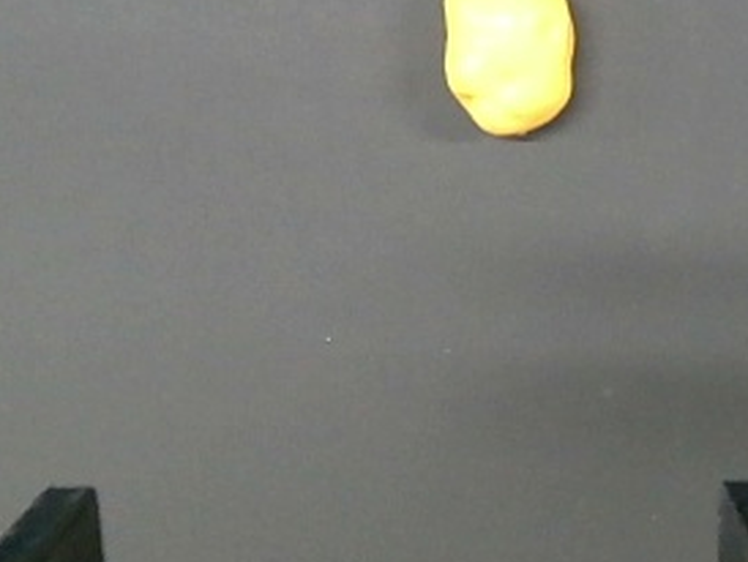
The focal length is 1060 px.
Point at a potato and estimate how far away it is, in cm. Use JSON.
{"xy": [509, 42], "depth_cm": 51.8}
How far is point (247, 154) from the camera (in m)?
0.58
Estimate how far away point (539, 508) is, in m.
0.61
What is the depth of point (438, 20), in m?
0.57
